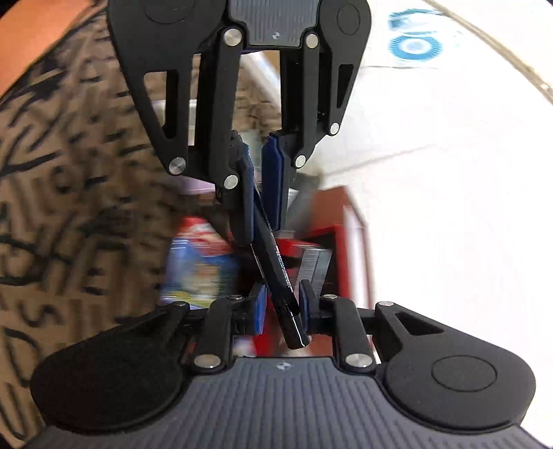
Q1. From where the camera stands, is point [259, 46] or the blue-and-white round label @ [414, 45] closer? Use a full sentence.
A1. Of point [259, 46] and the blue-and-white round label @ [414, 45], nearest the camera position is point [259, 46].

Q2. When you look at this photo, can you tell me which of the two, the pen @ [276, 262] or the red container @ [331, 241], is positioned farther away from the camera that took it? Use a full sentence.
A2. Between the red container @ [331, 241] and the pen @ [276, 262], the one that lies farther from the camera is the red container.

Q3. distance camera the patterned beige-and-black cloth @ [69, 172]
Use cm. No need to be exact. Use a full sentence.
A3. The patterned beige-and-black cloth @ [69, 172] appears at a camera distance of 14 cm.

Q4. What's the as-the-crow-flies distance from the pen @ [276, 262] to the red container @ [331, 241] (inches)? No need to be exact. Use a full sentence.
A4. The distance of the pen @ [276, 262] from the red container @ [331, 241] is about 10 in.

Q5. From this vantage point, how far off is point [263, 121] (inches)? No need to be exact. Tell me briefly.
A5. The distance from the camera to point [263, 121] is 19 in.

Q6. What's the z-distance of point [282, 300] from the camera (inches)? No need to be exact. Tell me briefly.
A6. Point [282, 300] has a depth from the camera of 5 in.

